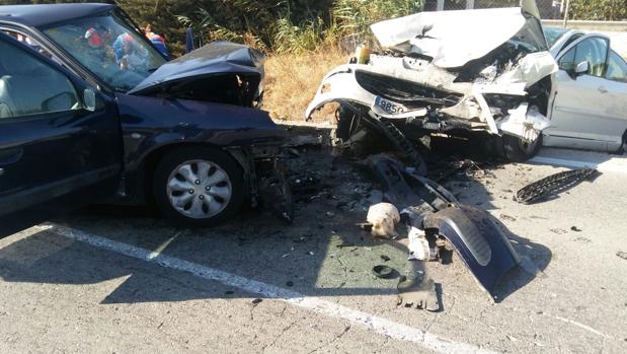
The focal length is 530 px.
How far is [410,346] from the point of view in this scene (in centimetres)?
298

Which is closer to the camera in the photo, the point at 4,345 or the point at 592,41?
the point at 4,345

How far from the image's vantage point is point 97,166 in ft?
13.1

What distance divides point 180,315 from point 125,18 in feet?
11.9

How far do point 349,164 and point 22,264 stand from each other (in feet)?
11.3

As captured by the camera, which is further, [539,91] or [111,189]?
[539,91]

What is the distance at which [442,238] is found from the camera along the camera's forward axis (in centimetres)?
412

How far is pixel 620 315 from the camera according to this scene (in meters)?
3.26

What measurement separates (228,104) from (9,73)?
1.63 m

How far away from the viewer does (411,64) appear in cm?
625

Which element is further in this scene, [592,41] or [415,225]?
[592,41]

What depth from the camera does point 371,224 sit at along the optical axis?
14.5 ft

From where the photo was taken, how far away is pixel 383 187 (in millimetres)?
5230

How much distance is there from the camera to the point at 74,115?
12.6ft

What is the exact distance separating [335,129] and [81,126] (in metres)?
3.46

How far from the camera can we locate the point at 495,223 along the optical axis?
14.2ft

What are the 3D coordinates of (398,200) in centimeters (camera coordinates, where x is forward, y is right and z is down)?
(499, 80, 22)

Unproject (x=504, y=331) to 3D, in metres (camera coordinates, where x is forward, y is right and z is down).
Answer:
(3.11, 1.12, 0.90)

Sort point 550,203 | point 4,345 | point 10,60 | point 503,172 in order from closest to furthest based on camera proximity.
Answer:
point 4,345, point 10,60, point 550,203, point 503,172

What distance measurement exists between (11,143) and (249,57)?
6.87 feet

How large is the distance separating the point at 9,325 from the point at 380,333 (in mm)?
2268

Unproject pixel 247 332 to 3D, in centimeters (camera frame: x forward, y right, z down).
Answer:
(314, -39, 92)

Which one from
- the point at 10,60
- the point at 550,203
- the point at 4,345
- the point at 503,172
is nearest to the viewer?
the point at 4,345
